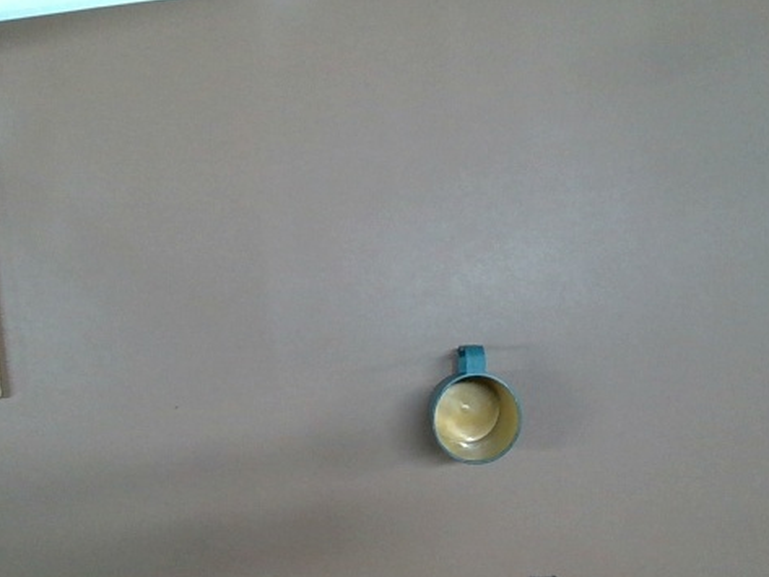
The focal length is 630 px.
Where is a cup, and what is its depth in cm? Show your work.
Pixel: (475, 410)
Endpoints: (435, 432), (505, 383)
Span in the image = sqrt((505 - 435)^2 + (432 - 383)^2) = 85 px
Actual span: about 8.9 cm
Distance from the camera = focal length * actual span / span in the image = 630 * 8.9 / 85 = 66.0 cm
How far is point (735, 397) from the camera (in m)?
0.657
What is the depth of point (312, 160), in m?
0.655
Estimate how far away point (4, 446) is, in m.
0.671
